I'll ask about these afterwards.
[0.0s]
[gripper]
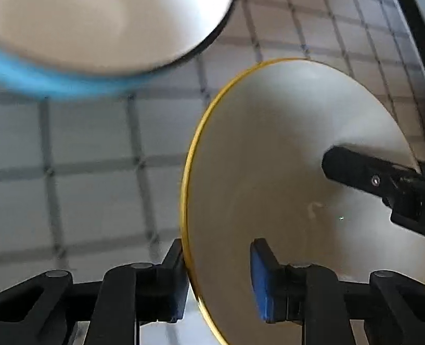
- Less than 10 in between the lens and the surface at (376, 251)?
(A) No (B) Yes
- B
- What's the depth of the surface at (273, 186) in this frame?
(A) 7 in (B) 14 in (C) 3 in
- A
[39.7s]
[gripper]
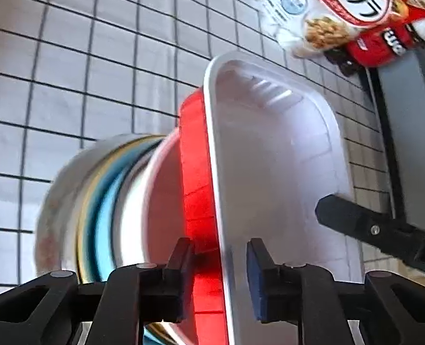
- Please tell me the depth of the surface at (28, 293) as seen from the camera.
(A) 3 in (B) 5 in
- A
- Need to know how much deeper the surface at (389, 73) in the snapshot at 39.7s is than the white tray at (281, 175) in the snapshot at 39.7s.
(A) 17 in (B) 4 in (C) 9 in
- A
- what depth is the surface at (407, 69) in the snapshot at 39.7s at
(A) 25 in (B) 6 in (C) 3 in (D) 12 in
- A
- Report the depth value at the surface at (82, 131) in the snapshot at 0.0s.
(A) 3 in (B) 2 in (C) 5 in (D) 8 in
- D
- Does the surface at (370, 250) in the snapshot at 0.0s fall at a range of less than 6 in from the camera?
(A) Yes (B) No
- B
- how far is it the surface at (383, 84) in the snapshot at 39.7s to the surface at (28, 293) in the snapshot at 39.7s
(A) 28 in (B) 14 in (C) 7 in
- A
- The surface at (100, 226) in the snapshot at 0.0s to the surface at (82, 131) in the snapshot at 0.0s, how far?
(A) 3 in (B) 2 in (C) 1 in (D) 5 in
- B
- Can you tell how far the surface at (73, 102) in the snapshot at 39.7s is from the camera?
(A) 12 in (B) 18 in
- A
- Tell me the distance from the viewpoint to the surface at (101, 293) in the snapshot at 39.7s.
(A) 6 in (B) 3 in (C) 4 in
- C
